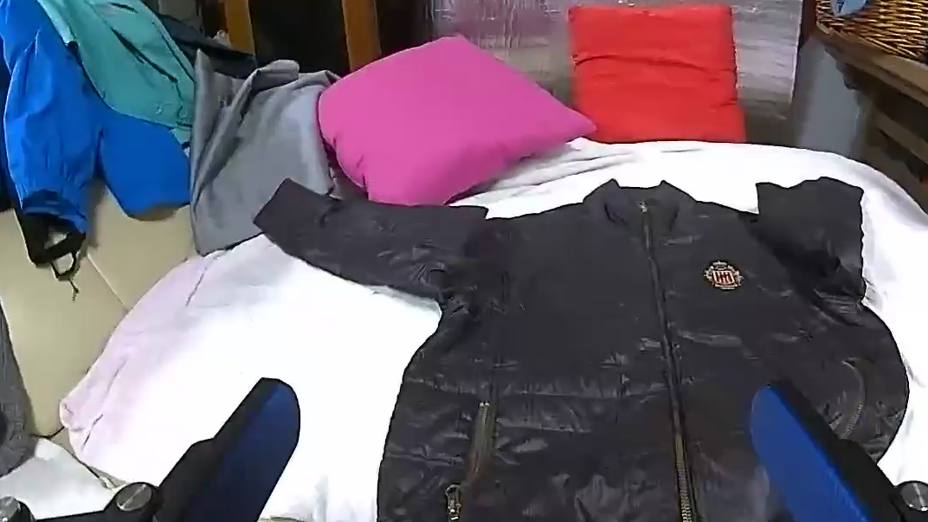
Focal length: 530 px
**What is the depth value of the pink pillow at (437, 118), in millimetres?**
approximately 840 mm

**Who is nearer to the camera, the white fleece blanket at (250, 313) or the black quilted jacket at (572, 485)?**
the black quilted jacket

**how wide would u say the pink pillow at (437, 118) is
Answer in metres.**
approximately 0.361 m

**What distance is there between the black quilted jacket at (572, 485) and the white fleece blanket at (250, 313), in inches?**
approximately 19.2 in

